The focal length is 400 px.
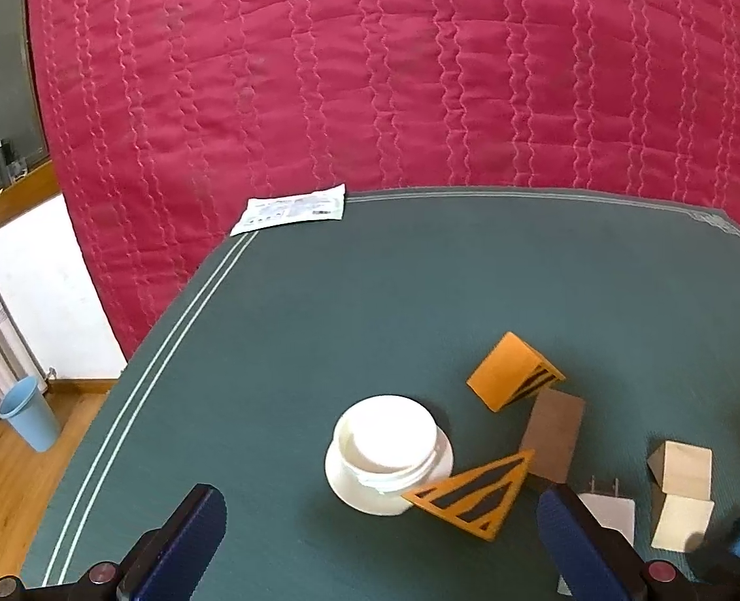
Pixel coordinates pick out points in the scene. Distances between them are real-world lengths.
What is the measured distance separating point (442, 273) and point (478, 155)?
0.980 ft

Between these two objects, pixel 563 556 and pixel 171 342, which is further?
pixel 171 342

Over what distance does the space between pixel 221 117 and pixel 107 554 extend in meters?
0.592

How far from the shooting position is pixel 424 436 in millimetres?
181

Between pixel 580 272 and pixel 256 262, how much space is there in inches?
12.87

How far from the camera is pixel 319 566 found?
0.491ft

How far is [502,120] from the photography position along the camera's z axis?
0.531 m

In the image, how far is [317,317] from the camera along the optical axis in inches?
12.50

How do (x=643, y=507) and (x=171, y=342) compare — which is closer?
(x=643, y=507)

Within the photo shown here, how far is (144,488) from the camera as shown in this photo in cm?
19.3

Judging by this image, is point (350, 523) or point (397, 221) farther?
point (397, 221)

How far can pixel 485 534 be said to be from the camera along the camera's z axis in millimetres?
130

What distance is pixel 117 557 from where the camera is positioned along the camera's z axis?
153mm

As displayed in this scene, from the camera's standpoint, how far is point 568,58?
1.524ft

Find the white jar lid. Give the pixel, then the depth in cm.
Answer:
(389, 459), 17.4 cm

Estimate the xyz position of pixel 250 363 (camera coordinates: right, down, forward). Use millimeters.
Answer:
(-87, 44, 279)

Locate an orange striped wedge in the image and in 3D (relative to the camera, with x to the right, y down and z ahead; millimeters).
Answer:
(477, 495), at (43, 76, 141)

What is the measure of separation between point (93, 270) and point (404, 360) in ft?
2.531

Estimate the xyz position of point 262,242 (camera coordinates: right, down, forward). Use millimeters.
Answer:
(-127, -71, 465)
